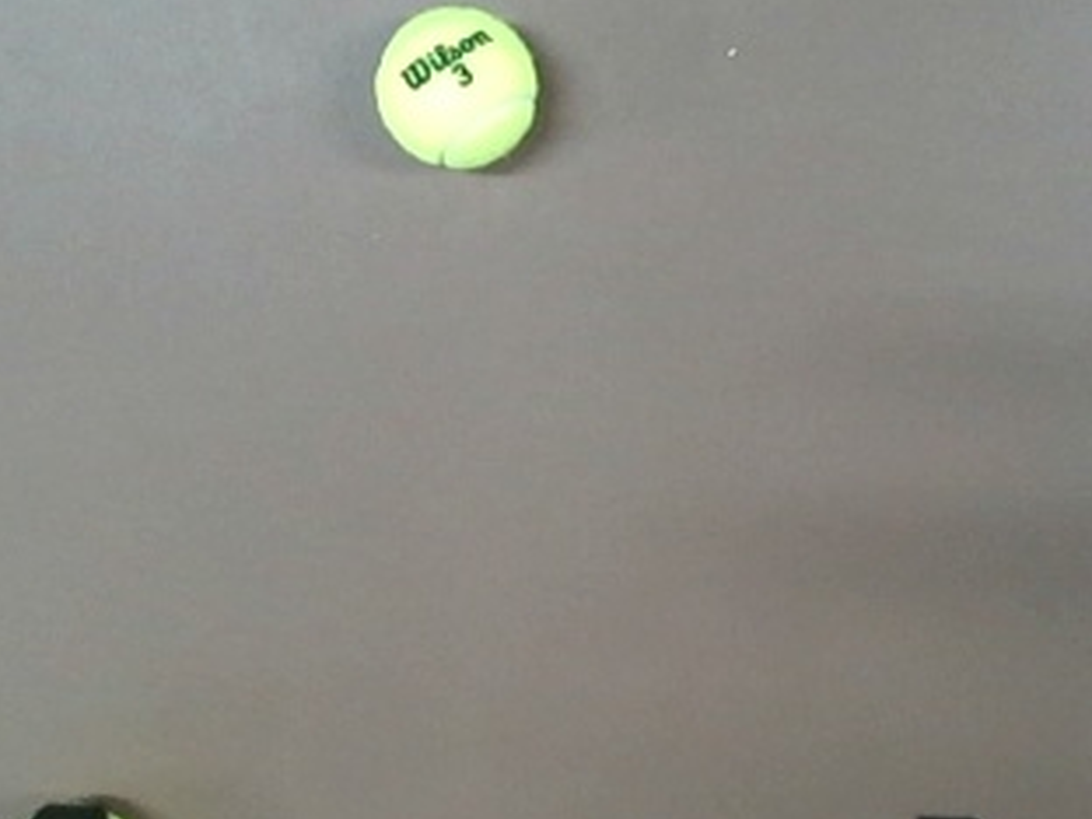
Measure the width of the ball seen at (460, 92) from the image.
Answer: About 68mm
